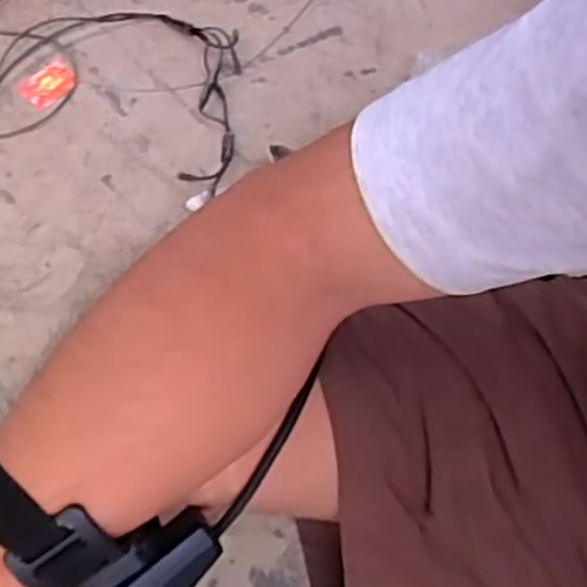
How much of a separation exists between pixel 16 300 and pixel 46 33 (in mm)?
385

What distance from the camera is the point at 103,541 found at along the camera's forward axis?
0.30 metres

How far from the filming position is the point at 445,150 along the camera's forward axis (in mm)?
269

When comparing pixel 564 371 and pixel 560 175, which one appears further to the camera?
pixel 564 371

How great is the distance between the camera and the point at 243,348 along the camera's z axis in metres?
0.30

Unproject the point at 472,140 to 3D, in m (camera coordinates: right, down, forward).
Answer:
(0.056, -0.050, 0.266)

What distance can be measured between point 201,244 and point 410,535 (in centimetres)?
19.5

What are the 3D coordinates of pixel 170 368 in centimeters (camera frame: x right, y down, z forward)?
(-4.5, 2.6, 28.7)

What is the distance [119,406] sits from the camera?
286 millimetres

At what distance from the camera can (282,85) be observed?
3.275ft

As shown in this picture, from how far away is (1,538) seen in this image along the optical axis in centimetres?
29.1

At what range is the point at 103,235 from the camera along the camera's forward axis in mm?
876

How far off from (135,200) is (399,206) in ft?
2.20

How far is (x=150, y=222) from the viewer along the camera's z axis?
0.90m

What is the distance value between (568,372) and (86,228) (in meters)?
0.59

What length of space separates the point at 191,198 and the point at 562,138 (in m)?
0.68

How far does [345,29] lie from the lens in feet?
3.47

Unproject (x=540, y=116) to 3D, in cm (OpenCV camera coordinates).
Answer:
(7.3, -5.4, 25.3)

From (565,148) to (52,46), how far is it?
2.877ft
